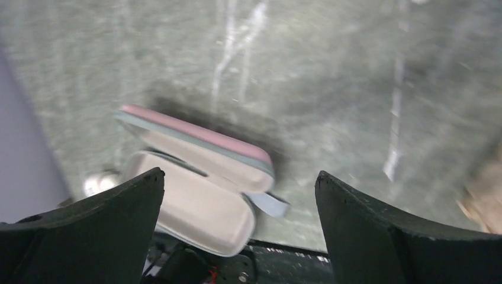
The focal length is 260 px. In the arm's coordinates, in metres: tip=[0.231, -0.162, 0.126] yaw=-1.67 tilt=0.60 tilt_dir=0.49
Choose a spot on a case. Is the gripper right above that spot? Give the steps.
Case: pixel (216, 168)
Spot straight below the gripper: (288, 117)
Gap right in the image ≈ -0.083 m
Gap up in the image ≈ -0.074 m
Image right, in the arm's axes = (cos(yaw), sin(yaw)) = (cos(-1.67), sin(-1.67)) = (-0.099, -0.995)
Image up, in the arm's axes = (-sin(yaw), cos(yaw)) = (0.995, -0.099)
Move = gap right × image right + gap up × image up = -0.083 × (-0.099, -0.995) + (-0.074) × (0.995, -0.099) = (-0.065, 0.090) m
Goal = tip + move = (0.231, -0.162) + (-0.065, 0.090) = (0.166, -0.072) m
Distance to move = √((-0.065)² + 0.090²) = 0.111 m
Lined up (within 0.02 m)? 0.111 ≥ 0.02, so no
